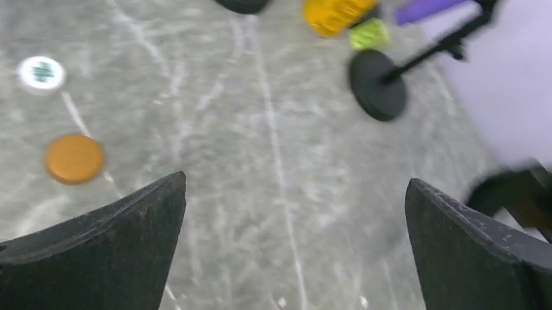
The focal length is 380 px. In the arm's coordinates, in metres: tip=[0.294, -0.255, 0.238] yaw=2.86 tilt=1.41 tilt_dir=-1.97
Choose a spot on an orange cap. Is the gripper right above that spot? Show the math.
Orange cap: at (74, 158)
Spot straight below the gripper: (146, 262)
Offset right in the picture: about -0.073 m
Offset up in the picture: about 0.068 m
Picture right, in the arm's axes = (cos(yaw), sin(yaw)) = (cos(2.86), sin(2.86)) = (-0.961, 0.278)
Picture up, in the arm's axes = (-sin(yaw), cos(yaw)) = (-0.278, -0.961)
Move = offset right * picture right + offset up * picture up = -0.073 * (-0.961, 0.278) + 0.068 * (-0.278, -0.961) = (0.051, -0.086) m
Target = tip + move = (0.294, -0.255) + (0.051, -0.086) = (0.345, -0.341) m
Length of the move = sqrt(0.051^2 + (-0.086)^2) = 0.100 m
Lined up (within 0.02 m)? 0.100 >= 0.02, so no
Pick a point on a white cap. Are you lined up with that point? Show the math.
White cap: at (41, 72)
Spot straight below the gripper: (146, 262)
Offset right in the picture: about -0.114 m
Offset up in the picture: about 0.131 m
Picture right, in the arm's axes = (cos(yaw), sin(yaw)) = (cos(2.86), sin(2.86)) = (-0.961, 0.278)
Picture up, in the arm's axes = (-sin(yaw), cos(yaw)) = (-0.278, -0.961)
Move = offset right * picture right + offset up * picture up = -0.114 * (-0.961, 0.278) + 0.131 * (-0.278, -0.961) = (0.073, -0.158) m
Target = tip + move = (0.294, -0.255) + (0.073, -0.158) = (0.367, -0.413) m
Length of the move = sqrt(0.073^2 + (-0.158)^2) = 0.174 m
Lined up (within 0.02 m)? 0.174 >= 0.02, so no
